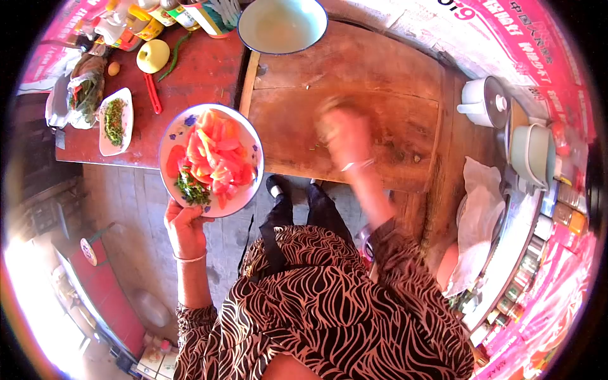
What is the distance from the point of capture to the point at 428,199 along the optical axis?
0.529 metres

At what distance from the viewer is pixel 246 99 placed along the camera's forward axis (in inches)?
14.97

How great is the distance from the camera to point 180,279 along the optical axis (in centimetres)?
26.8

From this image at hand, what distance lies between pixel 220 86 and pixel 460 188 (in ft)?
2.641

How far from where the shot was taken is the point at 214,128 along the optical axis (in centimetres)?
26.4

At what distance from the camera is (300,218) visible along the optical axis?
1.240 meters

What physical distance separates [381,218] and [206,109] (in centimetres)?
37.0

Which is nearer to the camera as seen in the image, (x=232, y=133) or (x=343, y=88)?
(x=232, y=133)

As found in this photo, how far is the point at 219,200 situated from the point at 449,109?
27.06 inches

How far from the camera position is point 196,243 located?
0.275 metres

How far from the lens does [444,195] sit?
0.546 meters

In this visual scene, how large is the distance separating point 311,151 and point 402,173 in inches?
9.30

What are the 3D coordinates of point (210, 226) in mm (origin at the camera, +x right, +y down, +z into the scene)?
(-685, 275, 1312)

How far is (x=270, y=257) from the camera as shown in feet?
1.122

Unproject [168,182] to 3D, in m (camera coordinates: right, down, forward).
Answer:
(-0.234, -0.010, 0.280)

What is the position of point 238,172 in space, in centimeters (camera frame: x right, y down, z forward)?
(-9.7, -2.5, 28.1)

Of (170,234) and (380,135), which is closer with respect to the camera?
(170,234)

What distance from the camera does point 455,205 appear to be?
0.559 metres

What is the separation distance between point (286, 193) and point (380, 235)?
824 millimetres

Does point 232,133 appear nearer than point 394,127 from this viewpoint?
Yes

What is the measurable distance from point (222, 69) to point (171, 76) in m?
0.139
